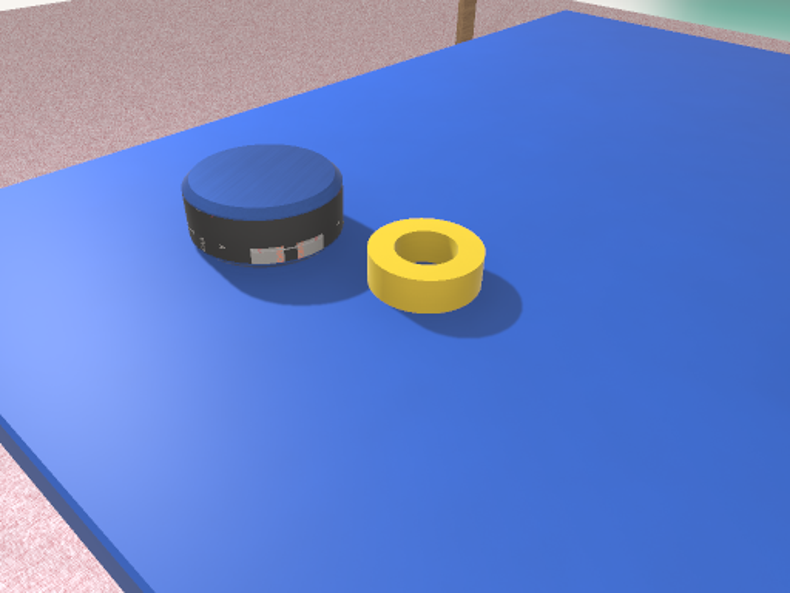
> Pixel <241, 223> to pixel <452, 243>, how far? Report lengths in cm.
10.5
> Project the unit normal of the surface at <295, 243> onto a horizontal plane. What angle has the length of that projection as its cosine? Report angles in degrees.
0
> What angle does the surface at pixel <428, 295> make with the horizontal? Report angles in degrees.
90
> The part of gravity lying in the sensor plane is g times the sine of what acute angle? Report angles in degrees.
54
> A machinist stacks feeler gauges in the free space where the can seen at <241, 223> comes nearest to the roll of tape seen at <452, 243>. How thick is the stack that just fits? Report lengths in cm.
2.6
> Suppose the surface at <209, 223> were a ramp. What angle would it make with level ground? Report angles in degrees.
90
